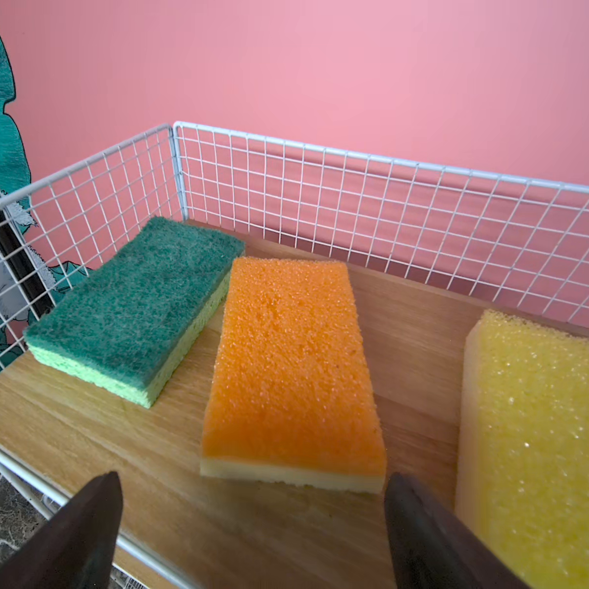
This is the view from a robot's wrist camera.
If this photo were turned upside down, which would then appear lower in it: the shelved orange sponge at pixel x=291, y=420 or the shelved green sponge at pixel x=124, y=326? The shelved green sponge
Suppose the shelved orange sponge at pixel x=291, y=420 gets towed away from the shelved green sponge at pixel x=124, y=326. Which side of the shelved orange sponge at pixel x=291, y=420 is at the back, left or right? Left
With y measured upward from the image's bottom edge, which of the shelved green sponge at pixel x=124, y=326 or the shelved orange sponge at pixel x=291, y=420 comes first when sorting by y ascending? The shelved orange sponge
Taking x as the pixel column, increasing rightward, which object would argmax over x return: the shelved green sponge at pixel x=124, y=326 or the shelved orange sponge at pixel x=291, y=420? The shelved orange sponge
